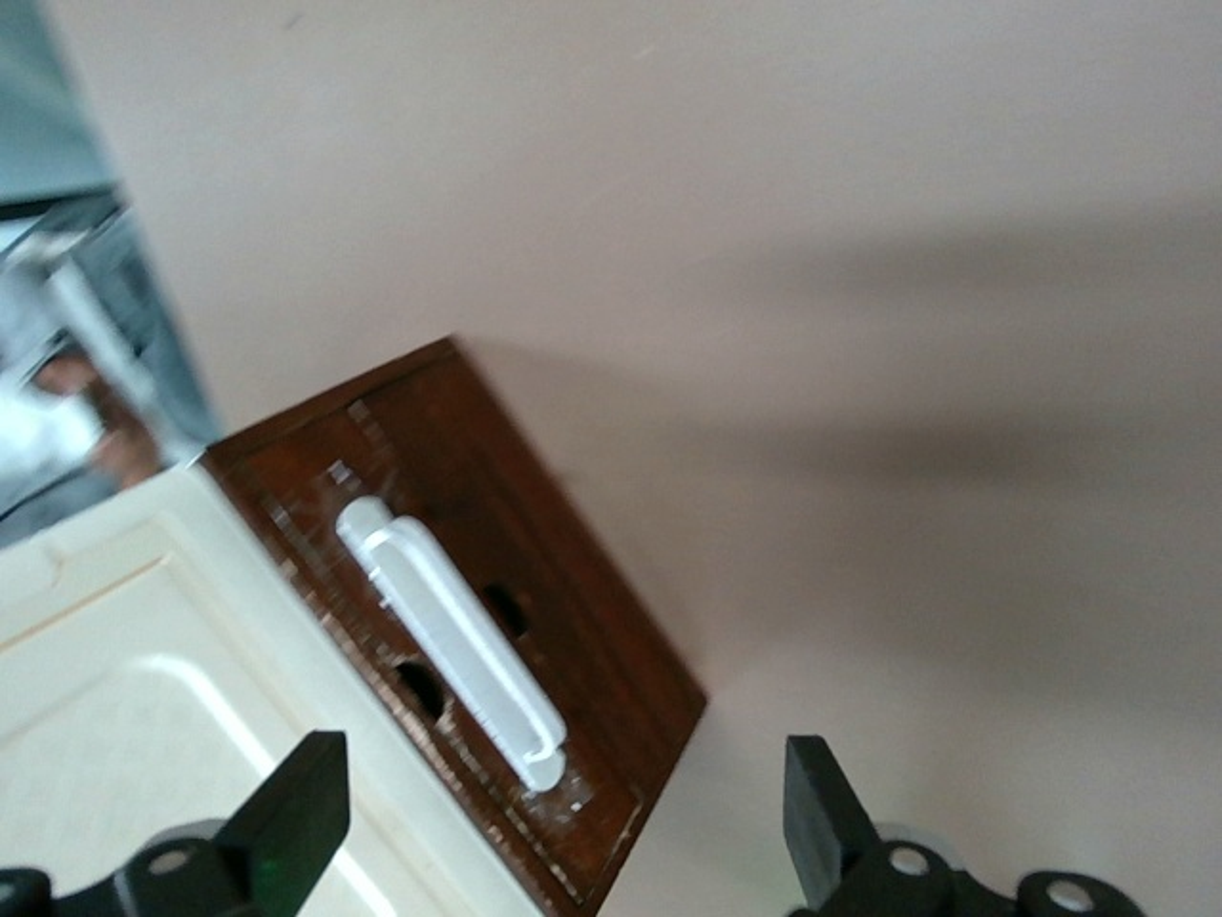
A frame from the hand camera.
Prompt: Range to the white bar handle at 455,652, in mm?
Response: Somewhere near 432mm.

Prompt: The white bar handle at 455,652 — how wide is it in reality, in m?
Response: Somewhere near 0.042m.

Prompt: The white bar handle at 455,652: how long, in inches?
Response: Around 8.3in, longest side.

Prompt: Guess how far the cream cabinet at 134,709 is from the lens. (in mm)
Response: Estimated at 331mm.

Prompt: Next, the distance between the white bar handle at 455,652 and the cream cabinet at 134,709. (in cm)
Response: Estimated: 15.9cm.

